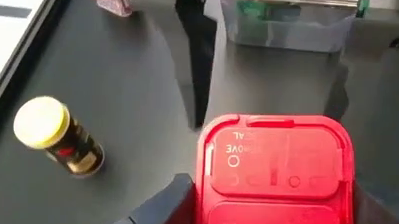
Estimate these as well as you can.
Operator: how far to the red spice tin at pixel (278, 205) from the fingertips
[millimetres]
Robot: 11 mm
